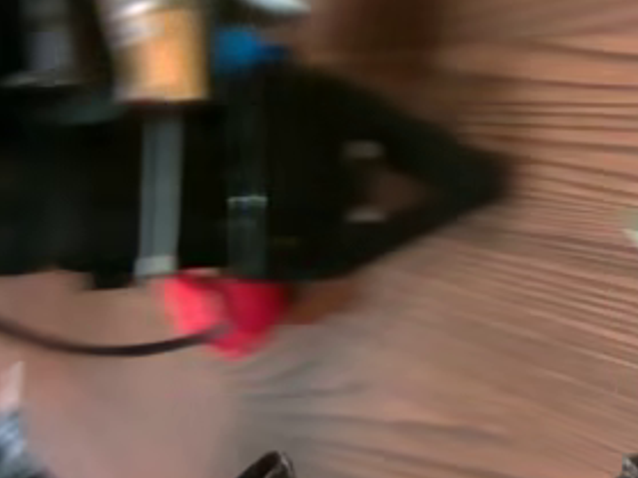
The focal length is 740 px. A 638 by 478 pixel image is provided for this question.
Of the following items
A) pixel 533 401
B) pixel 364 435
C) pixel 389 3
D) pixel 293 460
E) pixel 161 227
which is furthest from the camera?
pixel 293 460

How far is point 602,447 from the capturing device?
0.27 metres

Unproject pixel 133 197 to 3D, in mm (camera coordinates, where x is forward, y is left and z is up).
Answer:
(230, 53, 12)

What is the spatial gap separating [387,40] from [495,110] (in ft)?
0.23

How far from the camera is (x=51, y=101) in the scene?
232 mm

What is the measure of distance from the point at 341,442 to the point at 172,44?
0.24m

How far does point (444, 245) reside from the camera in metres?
0.32

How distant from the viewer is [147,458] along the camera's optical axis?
63.4 cm

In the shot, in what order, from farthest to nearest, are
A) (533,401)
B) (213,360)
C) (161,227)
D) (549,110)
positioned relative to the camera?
(213,360) → (533,401) → (549,110) → (161,227)

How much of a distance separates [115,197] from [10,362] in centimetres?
77.8

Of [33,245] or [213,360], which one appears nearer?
[33,245]

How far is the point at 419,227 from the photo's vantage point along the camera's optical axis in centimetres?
25.4

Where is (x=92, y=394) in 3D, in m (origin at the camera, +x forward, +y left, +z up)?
(0.720, 0.199, -0.140)

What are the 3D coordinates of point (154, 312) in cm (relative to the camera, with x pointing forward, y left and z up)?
(58.0, 11.8, -5.4)

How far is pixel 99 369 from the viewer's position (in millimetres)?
695

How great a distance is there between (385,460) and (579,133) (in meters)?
0.20

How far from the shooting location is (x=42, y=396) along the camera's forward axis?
2.776ft

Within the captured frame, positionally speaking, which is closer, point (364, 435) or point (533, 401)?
point (533, 401)

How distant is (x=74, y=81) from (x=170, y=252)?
5.8 centimetres

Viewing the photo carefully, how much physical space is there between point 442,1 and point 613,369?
0.537 feet

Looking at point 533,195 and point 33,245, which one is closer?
point 33,245

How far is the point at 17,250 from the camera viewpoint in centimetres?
22.8

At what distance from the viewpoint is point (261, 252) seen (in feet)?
0.75
